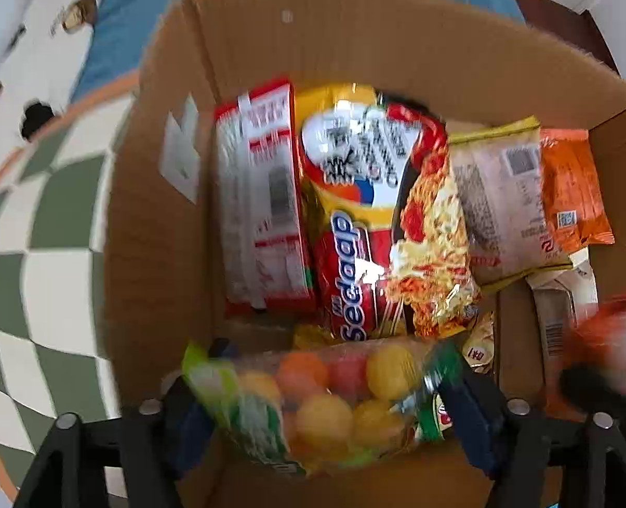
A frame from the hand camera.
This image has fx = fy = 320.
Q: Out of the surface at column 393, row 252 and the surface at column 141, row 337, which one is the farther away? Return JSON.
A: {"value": "surface at column 393, row 252"}
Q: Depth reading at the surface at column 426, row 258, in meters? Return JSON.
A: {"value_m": 0.158}
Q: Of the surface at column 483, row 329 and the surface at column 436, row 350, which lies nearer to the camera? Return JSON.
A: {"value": "surface at column 436, row 350"}
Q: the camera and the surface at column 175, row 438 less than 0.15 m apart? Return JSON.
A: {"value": true}
